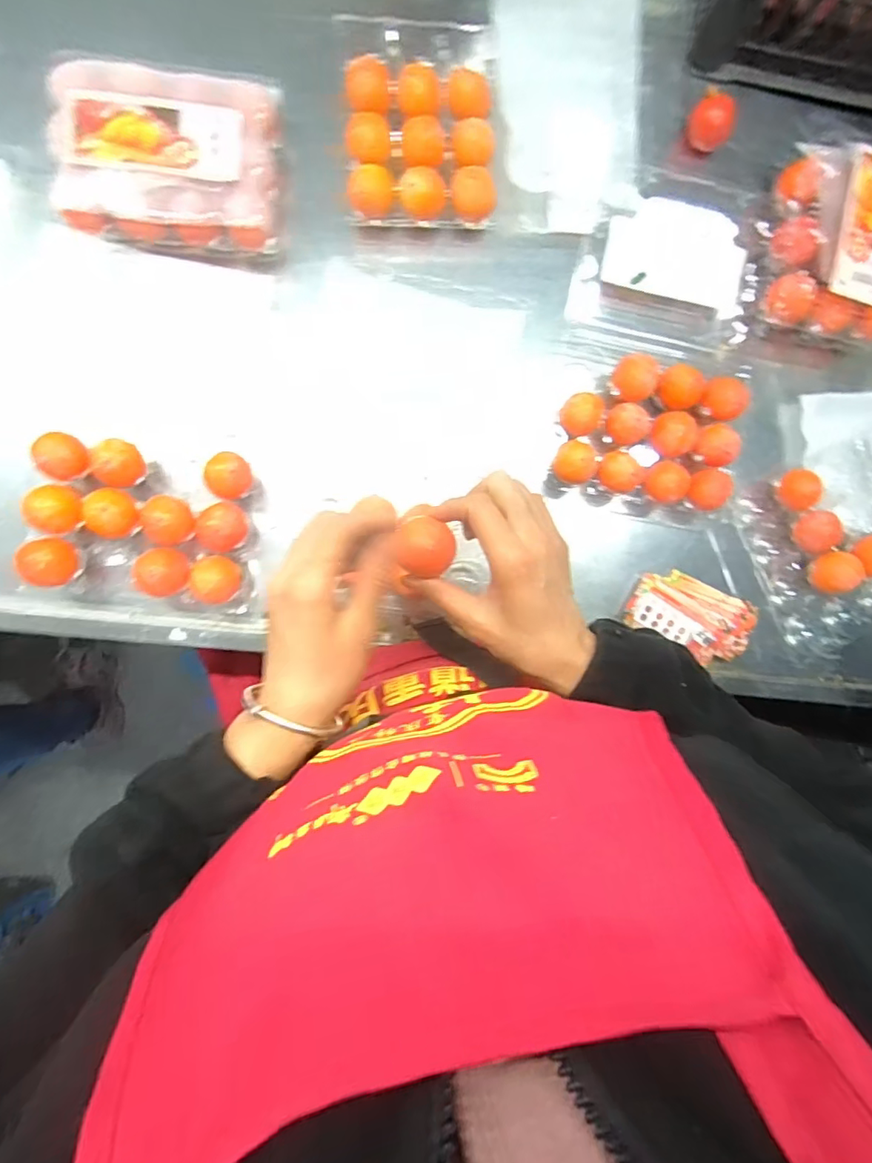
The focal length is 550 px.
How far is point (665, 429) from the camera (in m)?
0.50
